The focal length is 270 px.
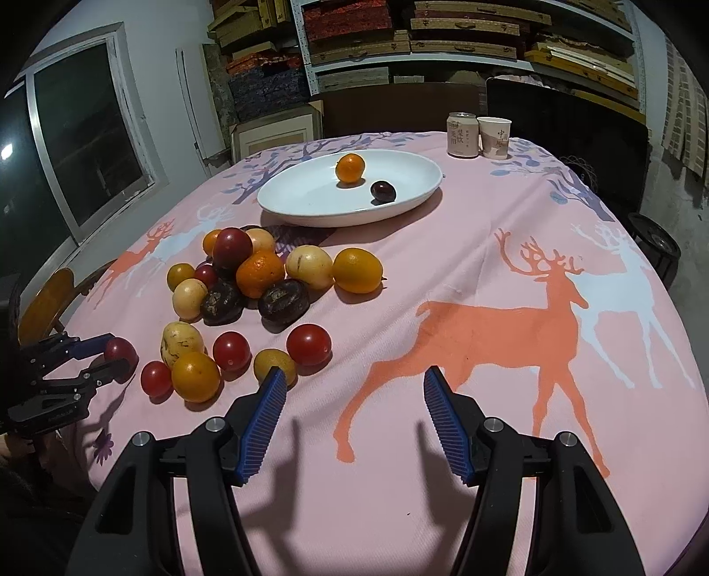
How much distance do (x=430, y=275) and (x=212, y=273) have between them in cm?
21.7

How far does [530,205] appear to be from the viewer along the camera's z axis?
0.274 meters

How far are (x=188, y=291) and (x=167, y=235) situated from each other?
0.278 meters

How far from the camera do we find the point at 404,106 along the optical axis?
1104 millimetres

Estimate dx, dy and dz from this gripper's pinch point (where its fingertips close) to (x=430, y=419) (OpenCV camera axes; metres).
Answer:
(0.042, 0.032, 0.016)

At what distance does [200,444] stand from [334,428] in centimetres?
9.8

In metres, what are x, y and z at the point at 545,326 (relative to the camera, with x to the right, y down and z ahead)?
(0.144, 0.019, 0.172)

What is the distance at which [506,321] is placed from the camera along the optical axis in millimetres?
184

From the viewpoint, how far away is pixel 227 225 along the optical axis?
1.245ft

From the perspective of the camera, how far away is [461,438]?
7.1cm

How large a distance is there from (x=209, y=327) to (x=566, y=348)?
29.8cm

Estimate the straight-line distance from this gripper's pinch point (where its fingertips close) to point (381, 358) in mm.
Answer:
43

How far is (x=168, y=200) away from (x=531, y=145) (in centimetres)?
164.6

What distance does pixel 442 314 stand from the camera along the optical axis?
0.628ft

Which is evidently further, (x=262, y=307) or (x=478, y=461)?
(x=262, y=307)

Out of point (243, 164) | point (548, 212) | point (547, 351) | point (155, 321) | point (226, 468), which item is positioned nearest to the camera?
point (226, 468)

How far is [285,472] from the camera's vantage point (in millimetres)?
130

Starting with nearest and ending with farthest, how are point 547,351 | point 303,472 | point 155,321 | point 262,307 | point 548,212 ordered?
point 303,472 < point 547,351 < point 262,307 < point 155,321 < point 548,212

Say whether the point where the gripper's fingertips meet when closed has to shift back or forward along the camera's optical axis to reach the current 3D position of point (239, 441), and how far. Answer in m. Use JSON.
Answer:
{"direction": "back", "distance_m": 0.060}

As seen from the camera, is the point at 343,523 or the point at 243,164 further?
the point at 243,164

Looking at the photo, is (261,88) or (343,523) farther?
(261,88)

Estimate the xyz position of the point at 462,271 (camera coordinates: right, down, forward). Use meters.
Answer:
(0.086, -0.025, 0.210)

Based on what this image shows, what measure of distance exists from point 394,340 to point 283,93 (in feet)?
5.710

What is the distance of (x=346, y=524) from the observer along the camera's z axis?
0.348 feet

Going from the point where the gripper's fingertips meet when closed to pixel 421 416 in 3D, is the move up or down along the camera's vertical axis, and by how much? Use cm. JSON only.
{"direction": "down", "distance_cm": 3.1}

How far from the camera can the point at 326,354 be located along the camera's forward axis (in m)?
0.177

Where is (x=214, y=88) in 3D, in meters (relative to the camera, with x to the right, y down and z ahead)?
(-0.907, -1.361, 1.154)
